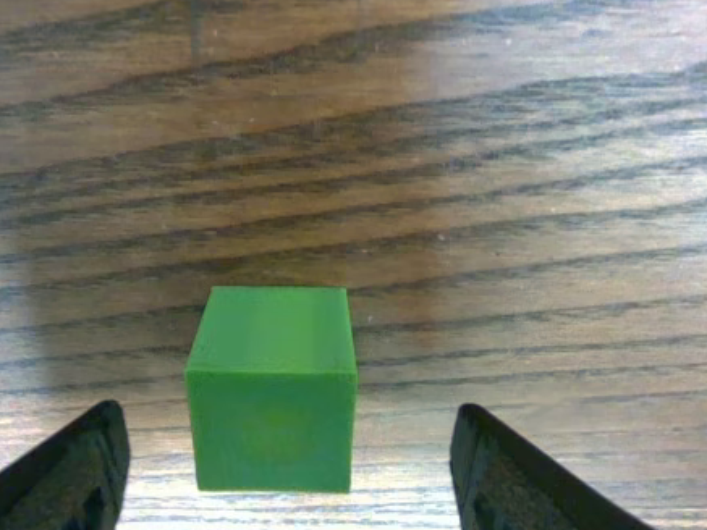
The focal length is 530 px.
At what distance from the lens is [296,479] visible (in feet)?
0.283

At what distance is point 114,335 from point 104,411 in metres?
0.021

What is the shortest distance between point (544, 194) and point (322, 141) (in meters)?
0.040

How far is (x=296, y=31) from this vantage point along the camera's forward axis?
81 millimetres

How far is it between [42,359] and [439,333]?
0.267 ft

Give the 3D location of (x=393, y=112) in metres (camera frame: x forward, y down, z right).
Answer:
(0.088, -0.025, 0.006)

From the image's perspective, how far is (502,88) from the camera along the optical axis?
8.8 cm

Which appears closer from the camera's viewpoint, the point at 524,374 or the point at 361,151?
the point at 361,151

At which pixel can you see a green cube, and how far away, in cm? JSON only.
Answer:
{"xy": [274, 391], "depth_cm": 7.9}

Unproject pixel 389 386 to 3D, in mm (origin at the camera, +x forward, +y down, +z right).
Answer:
(112, 26, 7)

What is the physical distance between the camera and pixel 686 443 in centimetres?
12.5

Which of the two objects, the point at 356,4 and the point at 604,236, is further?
the point at 604,236

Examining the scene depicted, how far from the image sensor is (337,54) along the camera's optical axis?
0.083 meters

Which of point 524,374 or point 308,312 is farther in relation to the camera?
point 524,374

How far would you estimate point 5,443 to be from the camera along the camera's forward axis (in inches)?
4.40

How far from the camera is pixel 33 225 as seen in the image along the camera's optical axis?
0.091 m

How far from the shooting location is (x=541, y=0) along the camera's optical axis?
0.271 feet

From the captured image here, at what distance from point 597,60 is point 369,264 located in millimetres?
49
